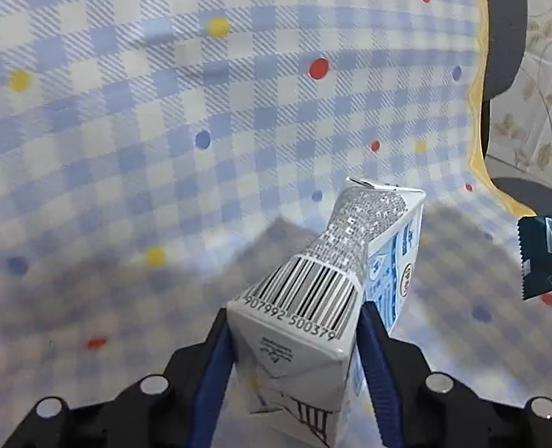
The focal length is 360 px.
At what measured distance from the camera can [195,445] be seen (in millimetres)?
66

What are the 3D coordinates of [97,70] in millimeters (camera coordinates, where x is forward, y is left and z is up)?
(157, 92, 79)

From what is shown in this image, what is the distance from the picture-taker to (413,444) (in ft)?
0.198

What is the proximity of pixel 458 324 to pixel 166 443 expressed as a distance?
221 mm

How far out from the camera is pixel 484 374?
18.9 cm

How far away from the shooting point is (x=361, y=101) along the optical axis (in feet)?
0.861

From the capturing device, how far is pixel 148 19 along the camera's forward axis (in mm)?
161

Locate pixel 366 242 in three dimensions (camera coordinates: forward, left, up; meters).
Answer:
(0.137, -0.035, -0.007)

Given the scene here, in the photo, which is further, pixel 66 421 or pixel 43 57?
pixel 43 57

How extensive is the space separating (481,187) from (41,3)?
38.7cm

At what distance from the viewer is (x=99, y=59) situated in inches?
6.09

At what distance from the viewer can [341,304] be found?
0.359 ft

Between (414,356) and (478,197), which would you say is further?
(478,197)

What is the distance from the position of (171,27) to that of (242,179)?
0.108 metres

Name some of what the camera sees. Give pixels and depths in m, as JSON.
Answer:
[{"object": "checked tablecloth", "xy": [179, 70], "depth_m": 0.186}]

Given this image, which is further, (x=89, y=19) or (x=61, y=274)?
(x=61, y=274)

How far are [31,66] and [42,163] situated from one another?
5.1cm

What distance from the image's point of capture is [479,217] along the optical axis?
30.5cm
